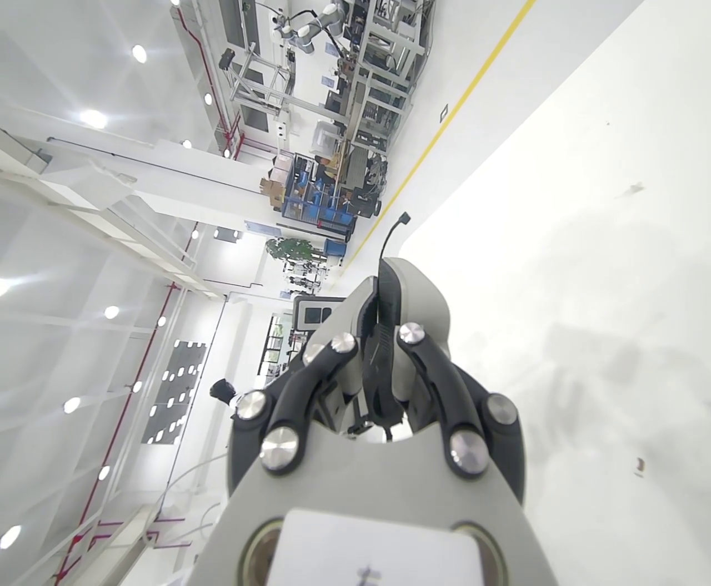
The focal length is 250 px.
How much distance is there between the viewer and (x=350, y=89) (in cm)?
358.2

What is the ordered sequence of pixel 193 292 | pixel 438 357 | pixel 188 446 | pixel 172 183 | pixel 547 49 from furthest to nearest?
pixel 193 292
pixel 188 446
pixel 172 183
pixel 547 49
pixel 438 357

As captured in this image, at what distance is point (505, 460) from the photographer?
59 mm

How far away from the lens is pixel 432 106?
2581mm

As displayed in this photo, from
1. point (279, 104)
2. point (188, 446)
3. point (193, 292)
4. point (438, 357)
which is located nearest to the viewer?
point (438, 357)

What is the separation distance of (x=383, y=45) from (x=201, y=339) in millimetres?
7155

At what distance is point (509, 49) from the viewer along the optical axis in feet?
5.10

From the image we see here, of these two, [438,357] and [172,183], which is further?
[172,183]

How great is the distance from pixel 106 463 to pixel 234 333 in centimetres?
331.0

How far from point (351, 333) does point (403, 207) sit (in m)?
2.83

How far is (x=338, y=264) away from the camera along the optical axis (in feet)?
18.59

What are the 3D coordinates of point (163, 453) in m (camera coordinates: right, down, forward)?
(-4.745, 3.985, 5.510)

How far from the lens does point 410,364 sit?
8.3 centimetres

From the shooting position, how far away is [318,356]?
0.08 m

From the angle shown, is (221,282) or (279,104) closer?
(279,104)

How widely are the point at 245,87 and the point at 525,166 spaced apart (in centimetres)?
450.9

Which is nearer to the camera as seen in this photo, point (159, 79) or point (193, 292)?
point (159, 79)

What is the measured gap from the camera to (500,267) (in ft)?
1.08

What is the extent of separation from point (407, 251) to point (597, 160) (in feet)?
1.47

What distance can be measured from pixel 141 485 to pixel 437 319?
8.49m

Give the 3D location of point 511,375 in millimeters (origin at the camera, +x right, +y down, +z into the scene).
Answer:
(150, 114, 275)

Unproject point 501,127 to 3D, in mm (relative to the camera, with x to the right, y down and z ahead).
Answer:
(734, -866, 1457)

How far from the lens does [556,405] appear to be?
225mm
